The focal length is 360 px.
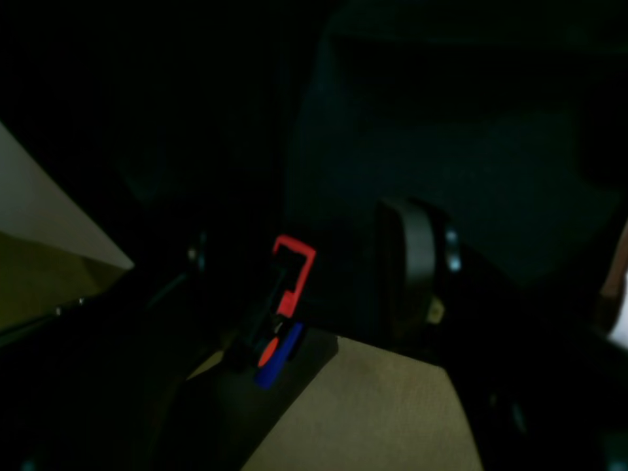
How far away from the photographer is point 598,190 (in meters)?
0.16

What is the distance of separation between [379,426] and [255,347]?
3.648 feet

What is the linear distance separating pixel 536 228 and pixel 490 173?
0.04 meters

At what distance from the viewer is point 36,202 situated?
0.37 metres

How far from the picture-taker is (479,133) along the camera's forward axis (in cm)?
17.8

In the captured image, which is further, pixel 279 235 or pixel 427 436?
pixel 427 436

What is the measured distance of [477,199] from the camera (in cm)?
18.7

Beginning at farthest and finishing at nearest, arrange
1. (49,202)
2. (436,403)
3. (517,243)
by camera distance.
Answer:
(436,403), (49,202), (517,243)

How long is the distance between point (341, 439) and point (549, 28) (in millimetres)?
1348

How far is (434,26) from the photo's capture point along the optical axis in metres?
0.17

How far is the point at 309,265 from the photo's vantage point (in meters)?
0.24

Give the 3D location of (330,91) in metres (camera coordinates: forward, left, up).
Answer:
(0.198, -0.009, 0.080)

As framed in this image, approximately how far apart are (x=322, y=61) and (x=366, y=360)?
106.6 centimetres

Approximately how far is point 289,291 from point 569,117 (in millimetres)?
182

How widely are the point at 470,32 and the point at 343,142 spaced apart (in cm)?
8.1

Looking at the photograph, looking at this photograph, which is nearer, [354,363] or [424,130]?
[424,130]

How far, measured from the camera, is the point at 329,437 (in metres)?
1.26

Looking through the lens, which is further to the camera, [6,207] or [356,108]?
[6,207]

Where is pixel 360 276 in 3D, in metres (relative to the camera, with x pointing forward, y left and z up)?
(0.229, -0.030, -0.026)

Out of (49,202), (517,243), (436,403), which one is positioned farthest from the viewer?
(436,403)

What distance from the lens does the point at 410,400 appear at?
1083 mm

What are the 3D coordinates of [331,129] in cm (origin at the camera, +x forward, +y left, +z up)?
(20.7, -1.1, 6.1)

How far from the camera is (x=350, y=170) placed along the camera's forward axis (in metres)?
0.21
